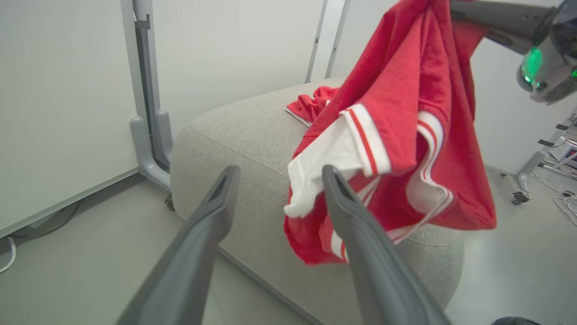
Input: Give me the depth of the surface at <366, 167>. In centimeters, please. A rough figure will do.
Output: 15
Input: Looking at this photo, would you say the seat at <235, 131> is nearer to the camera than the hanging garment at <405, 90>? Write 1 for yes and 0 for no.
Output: 0
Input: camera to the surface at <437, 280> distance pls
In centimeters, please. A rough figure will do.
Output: 27
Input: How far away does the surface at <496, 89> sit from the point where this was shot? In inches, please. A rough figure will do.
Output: 37
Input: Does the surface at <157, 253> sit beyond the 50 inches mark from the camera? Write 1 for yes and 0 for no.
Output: 0
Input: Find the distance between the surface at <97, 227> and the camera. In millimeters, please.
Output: 561
